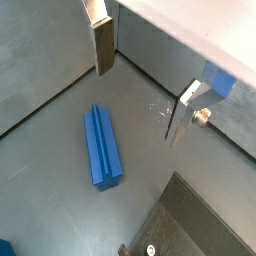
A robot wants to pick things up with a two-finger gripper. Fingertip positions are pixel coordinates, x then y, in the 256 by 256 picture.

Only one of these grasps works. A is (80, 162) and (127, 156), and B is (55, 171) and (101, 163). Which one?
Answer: A

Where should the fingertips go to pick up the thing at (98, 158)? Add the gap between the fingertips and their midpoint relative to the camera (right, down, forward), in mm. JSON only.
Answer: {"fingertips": [[82, 155], [121, 141]], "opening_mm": 65, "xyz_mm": [-38, 24, 258]}

